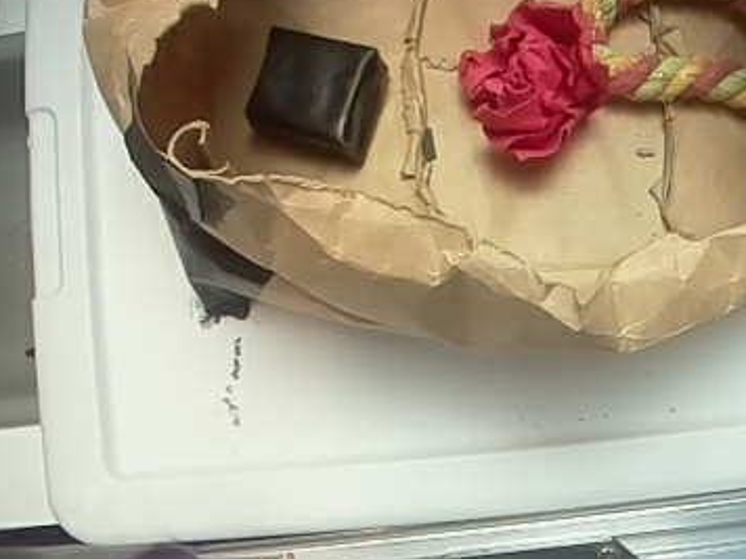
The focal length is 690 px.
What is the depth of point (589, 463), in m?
0.280
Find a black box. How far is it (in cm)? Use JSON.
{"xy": [321, 95], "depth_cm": 26.7}
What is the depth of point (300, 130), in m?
0.269
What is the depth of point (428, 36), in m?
0.291
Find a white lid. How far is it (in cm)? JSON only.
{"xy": [516, 423], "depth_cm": 28.1}
